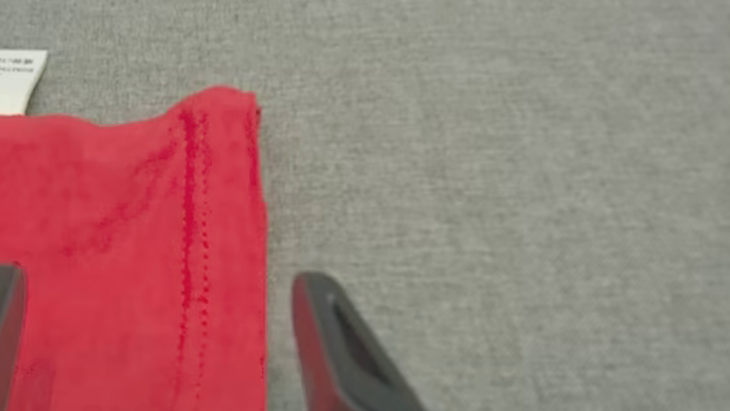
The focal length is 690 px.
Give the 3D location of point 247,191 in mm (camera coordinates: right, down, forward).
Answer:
(-26, -3, 154)

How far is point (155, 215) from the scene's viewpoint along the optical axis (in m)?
0.149

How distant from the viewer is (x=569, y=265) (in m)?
0.159

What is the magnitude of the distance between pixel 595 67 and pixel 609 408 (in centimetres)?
9.2

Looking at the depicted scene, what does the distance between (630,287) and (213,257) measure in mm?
86

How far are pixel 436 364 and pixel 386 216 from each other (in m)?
0.035

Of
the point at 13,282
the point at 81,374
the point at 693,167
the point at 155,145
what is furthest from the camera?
the point at 693,167

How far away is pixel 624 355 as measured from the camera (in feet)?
0.490

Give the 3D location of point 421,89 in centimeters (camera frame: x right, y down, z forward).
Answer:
(1.3, -2.9, 18.4)

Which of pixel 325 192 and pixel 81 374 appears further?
pixel 325 192

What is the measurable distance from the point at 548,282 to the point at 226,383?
0.070 metres

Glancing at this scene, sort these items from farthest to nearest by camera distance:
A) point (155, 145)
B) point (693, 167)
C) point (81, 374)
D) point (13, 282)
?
1. point (693, 167)
2. point (155, 145)
3. point (81, 374)
4. point (13, 282)

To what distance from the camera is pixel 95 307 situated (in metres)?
0.135

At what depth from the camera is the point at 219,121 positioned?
161mm

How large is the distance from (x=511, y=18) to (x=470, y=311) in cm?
9.3

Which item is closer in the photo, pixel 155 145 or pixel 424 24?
pixel 155 145

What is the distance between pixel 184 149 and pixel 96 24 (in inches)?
2.20

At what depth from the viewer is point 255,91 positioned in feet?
0.574

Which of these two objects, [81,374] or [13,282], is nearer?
[13,282]

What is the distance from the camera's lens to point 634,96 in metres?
0.193

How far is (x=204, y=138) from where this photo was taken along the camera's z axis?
0.522ft

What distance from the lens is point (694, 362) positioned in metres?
0.151

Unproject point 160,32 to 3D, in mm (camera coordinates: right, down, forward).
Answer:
(-56, -49, 185)
